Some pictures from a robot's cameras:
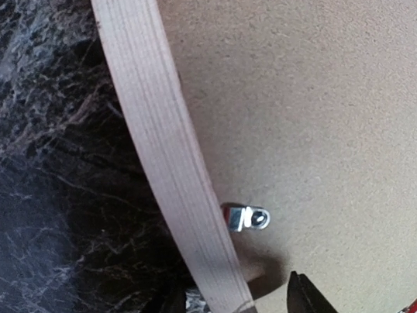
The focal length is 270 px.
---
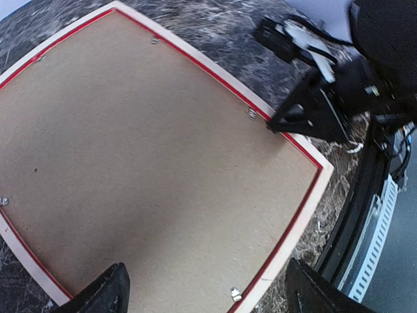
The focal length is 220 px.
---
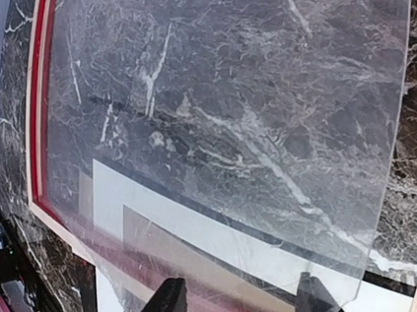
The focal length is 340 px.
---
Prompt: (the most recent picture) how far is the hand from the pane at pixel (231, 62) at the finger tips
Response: 0.136 metres.

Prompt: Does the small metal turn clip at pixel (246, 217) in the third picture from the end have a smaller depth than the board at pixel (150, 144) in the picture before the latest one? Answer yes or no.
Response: Yes.

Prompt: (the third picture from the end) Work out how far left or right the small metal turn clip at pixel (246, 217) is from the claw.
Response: Right by 0.003 metres.

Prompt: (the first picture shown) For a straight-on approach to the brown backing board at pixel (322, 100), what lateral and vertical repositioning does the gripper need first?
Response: Right by 0.031 metres, up by 0.065 metres.

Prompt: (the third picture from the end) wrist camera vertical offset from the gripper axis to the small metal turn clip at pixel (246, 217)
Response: Up by 0.027 metres.

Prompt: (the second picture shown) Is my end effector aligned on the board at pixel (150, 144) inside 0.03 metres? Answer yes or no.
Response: No.

